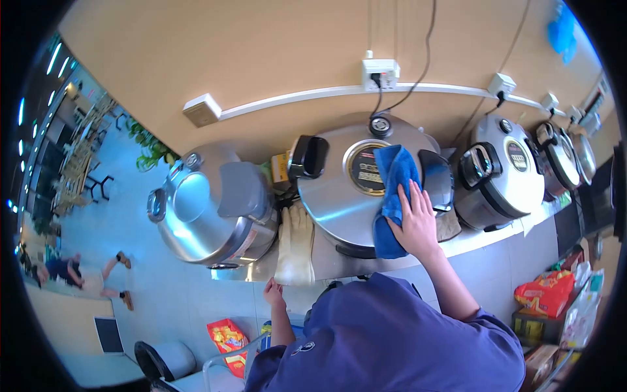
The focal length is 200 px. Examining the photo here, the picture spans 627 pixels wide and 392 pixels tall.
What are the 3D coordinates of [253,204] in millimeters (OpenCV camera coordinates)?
(-172, 37, 508)

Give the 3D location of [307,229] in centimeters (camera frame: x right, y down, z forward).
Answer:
(-4.8, 14.9, 77.9)

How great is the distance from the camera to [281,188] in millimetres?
812

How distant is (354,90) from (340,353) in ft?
1.842

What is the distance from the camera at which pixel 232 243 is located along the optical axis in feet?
1.631

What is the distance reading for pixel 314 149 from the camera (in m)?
0.569

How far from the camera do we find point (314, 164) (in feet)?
1.847

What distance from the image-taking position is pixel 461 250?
3.399ft

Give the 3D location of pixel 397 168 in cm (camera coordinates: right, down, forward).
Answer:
(18.8, -5.5, 46.1)

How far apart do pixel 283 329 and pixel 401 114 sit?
2.657ft

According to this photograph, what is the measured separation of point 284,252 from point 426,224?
0.536m

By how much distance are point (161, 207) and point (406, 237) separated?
74.0 cm

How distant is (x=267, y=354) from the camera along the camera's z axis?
0.312m

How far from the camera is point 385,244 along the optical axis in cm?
42.1

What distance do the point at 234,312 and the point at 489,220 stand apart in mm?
1920

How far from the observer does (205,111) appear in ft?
1.472

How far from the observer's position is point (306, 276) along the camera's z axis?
2.362ft
